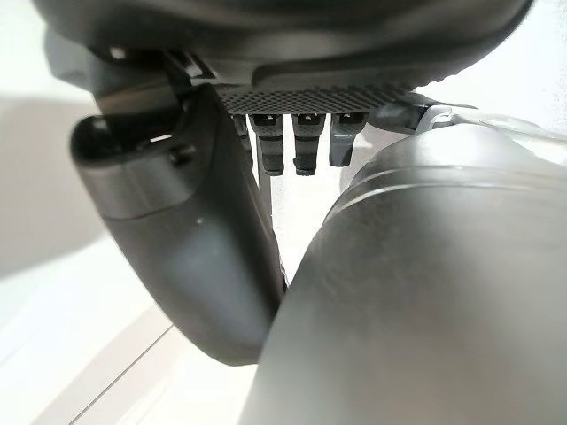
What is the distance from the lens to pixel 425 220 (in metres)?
0.095

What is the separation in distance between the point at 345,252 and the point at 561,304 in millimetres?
53

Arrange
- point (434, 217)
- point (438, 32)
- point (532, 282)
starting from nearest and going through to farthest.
point (438, 32), point (532, 282), point (434, 217)

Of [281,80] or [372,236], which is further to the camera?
[372,236]

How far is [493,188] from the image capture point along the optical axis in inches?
4.52

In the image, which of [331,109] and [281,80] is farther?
[331,109]

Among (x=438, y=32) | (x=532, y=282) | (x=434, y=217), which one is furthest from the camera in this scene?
(x=434, y=217)

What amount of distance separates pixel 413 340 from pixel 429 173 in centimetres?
9.5

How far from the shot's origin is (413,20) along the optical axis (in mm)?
44

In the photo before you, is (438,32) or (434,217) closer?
(438,32)

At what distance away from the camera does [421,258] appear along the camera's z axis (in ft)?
0.260

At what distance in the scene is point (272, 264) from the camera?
0.078 meters

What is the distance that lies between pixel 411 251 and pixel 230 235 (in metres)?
0.056

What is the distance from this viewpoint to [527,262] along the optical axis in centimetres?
7.7

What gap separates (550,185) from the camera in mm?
109

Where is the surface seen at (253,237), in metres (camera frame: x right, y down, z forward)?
(-0.007, 0.004, 0.068)

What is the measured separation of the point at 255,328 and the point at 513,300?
0.067m

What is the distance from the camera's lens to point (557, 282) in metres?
0.069

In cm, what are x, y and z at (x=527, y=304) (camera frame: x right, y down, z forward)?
(5.9, 2.0, 6.4)

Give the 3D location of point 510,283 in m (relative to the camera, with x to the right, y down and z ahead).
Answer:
(0.060, 0.016, 0.070)

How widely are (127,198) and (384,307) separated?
0.206 feet

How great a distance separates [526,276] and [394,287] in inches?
1.49

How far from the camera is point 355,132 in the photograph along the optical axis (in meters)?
0.154
